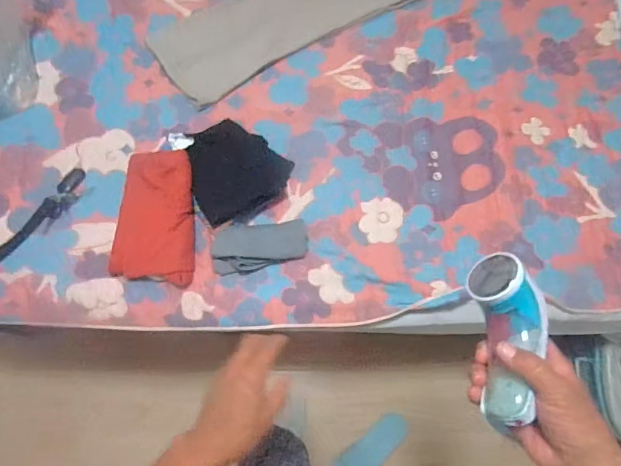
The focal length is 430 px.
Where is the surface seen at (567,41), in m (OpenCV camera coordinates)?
(0.638, -0.477, 1.078)

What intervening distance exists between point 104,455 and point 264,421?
1312 mm

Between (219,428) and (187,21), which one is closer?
(219,428)

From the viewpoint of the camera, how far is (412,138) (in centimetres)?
97.0

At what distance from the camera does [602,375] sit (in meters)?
1.10

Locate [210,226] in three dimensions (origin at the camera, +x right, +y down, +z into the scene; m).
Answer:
(-0.197, -0.012, 0.855)

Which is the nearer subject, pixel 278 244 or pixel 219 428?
pixel 219 428

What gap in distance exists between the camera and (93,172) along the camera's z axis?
0.89 metres

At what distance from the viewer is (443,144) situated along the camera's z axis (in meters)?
0.98

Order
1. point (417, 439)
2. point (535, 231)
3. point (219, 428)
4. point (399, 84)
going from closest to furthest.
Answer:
point (219, 428), point (535, 231), point (399, 84), point (417, 439)

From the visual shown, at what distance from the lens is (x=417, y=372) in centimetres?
122.0

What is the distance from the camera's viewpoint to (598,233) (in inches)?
35.95

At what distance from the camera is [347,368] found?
49.22 inches

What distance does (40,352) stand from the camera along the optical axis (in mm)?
1378

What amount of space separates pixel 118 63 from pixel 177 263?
1.628 ft

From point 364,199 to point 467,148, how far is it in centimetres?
27.6

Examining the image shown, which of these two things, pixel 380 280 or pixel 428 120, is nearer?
pixel 380 280

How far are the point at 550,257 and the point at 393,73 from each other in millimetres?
539

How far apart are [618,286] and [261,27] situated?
37.94 inches

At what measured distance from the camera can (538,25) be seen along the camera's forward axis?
1.09 metres

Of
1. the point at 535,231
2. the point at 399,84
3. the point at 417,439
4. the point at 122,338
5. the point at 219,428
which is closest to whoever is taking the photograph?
the point at 219,428

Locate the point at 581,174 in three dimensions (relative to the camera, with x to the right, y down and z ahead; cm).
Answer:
(59.7, -12.9, 95.7)

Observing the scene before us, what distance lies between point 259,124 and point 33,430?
4.239 ft
